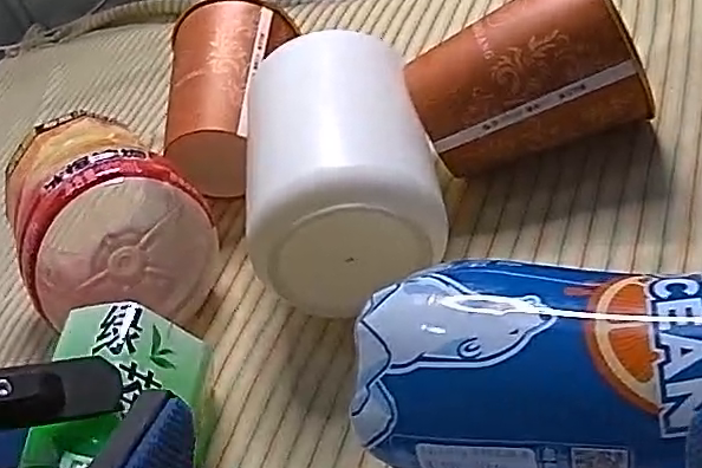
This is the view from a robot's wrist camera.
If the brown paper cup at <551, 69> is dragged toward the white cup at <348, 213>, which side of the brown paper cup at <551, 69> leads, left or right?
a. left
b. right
a
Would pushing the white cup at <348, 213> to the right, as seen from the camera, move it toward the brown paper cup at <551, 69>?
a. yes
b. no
a
